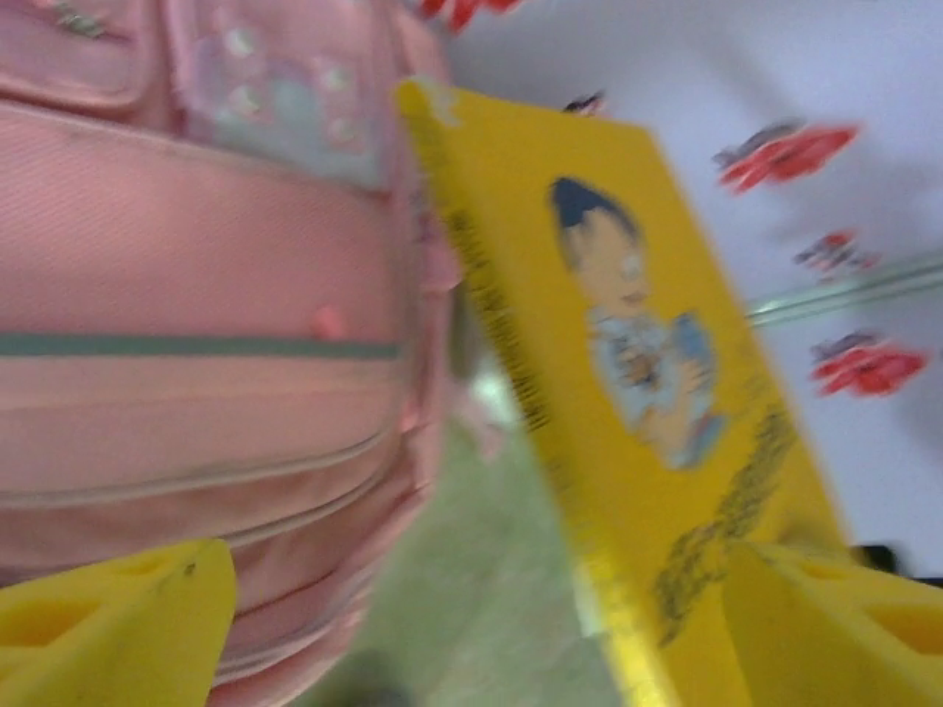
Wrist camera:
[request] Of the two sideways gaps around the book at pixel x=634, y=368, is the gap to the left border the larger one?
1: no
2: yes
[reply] 2
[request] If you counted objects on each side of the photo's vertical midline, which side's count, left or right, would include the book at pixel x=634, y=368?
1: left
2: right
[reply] 2
